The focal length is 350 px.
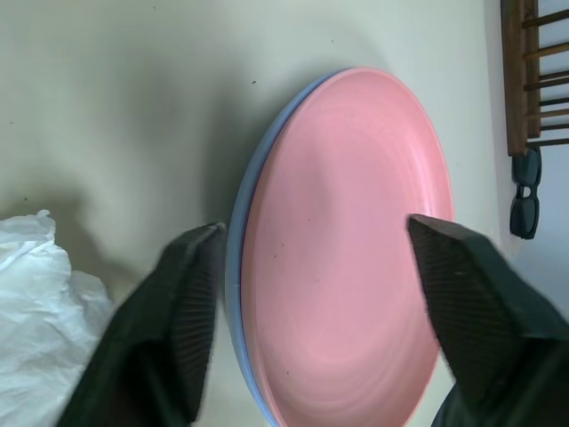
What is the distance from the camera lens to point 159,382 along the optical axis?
2.41 inches

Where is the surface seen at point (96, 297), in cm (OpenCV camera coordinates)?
(-5.2, 2.4, 9.9)

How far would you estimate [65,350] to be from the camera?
90mm

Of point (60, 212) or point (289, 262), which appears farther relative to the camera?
point (289, 262)

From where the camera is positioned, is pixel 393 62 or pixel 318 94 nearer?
pixel 318 94

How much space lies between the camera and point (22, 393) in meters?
0.086

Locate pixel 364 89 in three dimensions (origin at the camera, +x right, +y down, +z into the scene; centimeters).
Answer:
(4.6, -6.7, 19.0)

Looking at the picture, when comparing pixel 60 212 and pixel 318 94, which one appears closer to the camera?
pixel 60 212

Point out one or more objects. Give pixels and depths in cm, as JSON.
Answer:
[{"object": "blue plate", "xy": [237, 267], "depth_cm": 12.8}, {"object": "pink plate", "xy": [355, 241], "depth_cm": 21.4}]

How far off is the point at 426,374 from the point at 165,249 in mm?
212

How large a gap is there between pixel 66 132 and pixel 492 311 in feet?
0.407

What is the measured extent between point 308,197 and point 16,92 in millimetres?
125

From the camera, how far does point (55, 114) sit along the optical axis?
0.108 m

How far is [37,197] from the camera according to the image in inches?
4.11

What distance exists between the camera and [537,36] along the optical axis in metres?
0.441

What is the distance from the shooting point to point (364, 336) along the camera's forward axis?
0.219m

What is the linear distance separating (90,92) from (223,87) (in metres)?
0.055

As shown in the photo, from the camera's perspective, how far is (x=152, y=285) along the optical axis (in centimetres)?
6.7
